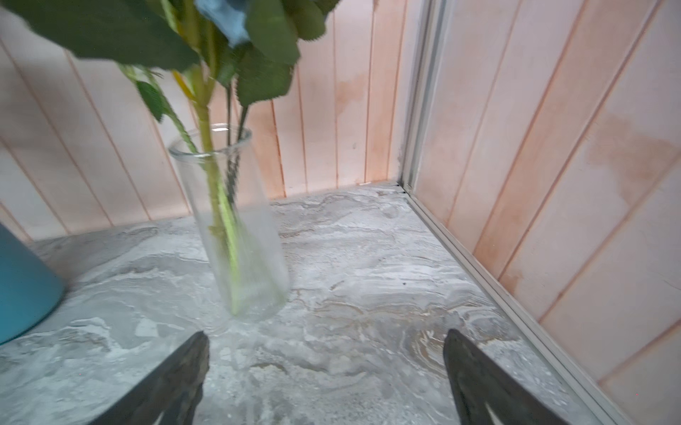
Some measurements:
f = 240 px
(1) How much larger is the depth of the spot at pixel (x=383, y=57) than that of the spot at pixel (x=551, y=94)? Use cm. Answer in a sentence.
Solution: Behind the spot at pixel (x=551, y=94), at a greater camera distance, sits the spot at pixel (x=383, y=57), by 16.4 cm.
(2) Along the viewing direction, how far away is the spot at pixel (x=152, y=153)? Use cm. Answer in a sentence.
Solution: The camera is separated from the spot at pixel (x=152, y=153) by 43.1 cm.
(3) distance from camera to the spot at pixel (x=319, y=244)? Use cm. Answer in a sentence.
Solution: The spot at pixel (x=319, y=244) appears at a camera distance of 38.3 cm.
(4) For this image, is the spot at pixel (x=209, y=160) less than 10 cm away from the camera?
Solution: no
